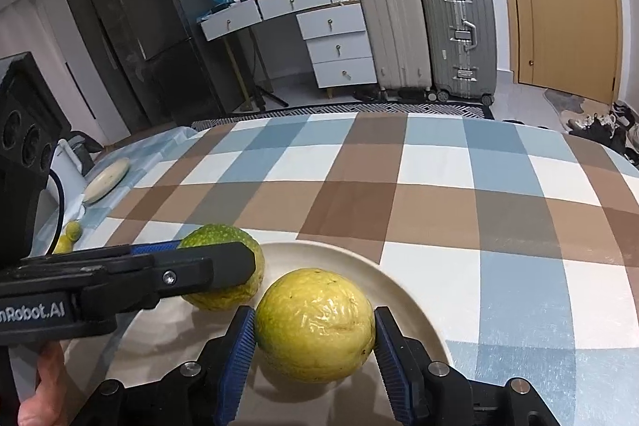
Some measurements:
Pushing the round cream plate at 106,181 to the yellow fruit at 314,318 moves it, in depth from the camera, closer
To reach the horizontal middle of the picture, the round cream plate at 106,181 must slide right.
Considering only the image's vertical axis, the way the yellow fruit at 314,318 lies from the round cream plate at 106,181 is down.
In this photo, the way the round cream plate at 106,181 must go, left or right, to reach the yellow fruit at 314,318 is right.
